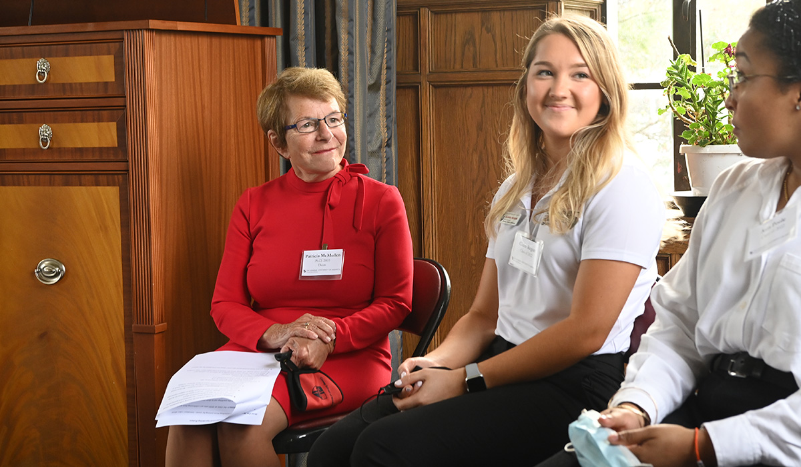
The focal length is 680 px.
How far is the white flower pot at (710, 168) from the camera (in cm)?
217.2
